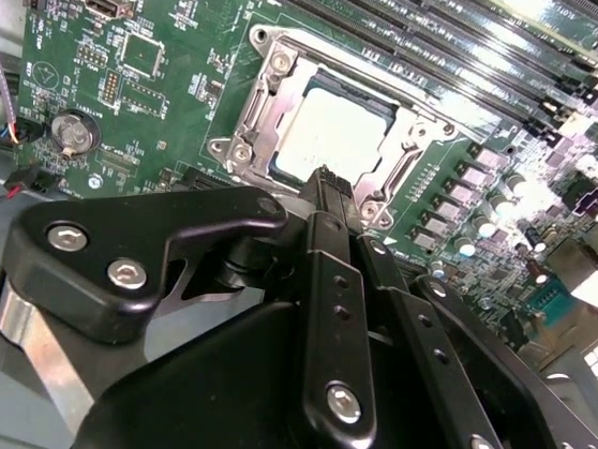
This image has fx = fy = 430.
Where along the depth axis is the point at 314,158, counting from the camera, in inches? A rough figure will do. 8 in
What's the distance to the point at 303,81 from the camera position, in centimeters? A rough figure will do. 18 cm
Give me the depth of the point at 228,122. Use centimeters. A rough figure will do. 20 cm
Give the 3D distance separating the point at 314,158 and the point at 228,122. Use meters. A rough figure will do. 0.04 m
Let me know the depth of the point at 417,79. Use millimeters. 183 mm
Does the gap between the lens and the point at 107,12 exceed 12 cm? yes
